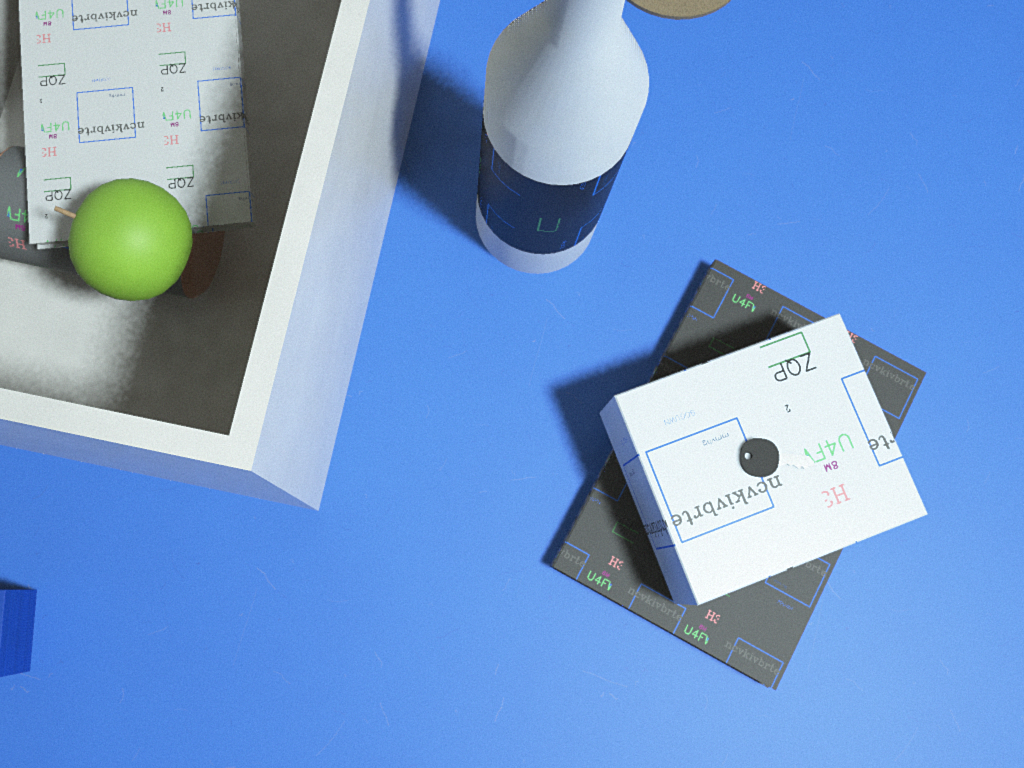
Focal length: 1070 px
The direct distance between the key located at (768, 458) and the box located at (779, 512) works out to 3cm.
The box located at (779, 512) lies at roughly 57cm from the camera.
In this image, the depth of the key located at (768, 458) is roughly 57cm.
